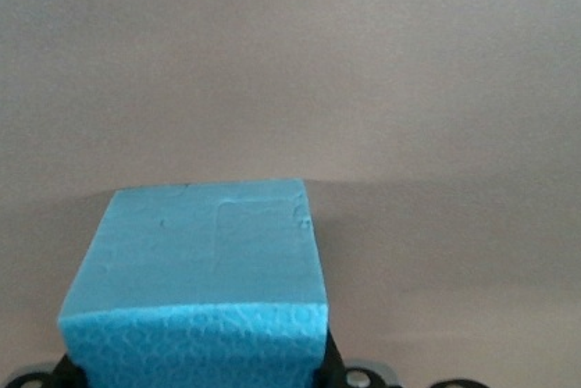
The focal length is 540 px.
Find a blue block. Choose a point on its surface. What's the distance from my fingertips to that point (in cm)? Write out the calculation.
Where the fingertips would meet: at (209, 327), depth ≈ 16.4 cm
Blue block: at (193, 317), depth ≈ 11.2 cm
Forward = object depth - fingertip depth = 11.2 - 16.4 = -5.2 cm
Right of the fingertips ≈ 0.0 cm
Down from the fingertips ≈ -2.1 cm
Straight-line distance = sqrt(forward^2 + right^2 + down^2) = sqrt((-5.2)^2 + 0.0^2 + (-2.1)^2) = 5.6 cm
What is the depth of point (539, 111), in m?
0.16
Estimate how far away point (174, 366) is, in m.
0.12
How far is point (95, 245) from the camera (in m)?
0.14
